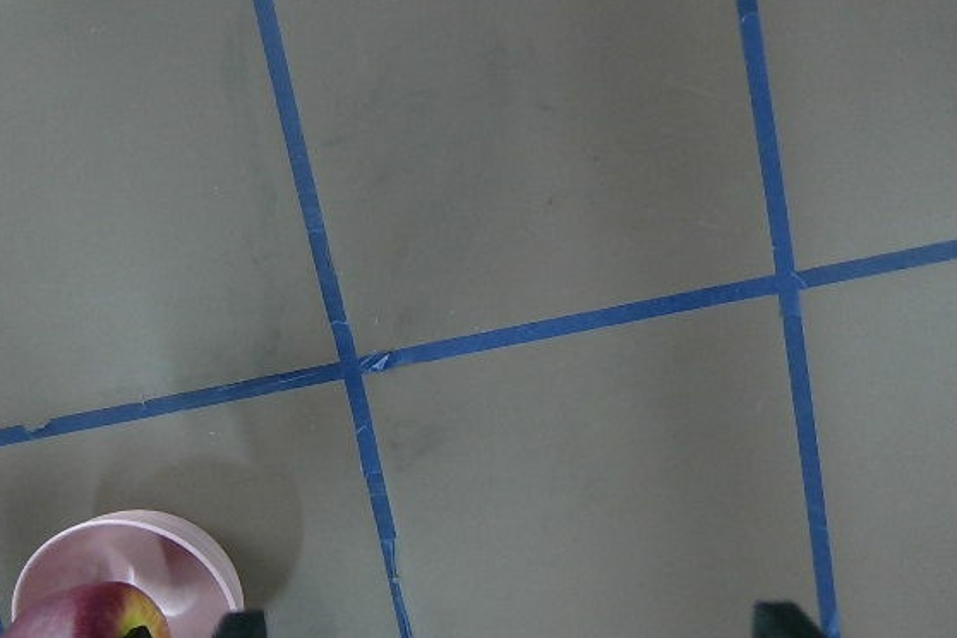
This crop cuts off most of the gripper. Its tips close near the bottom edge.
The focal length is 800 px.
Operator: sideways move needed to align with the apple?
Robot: 18.6 centimeters left.
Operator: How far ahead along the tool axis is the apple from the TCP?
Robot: 18.5 centimeters.
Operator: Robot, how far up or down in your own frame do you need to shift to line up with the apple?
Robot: 9.6 centimeters down.
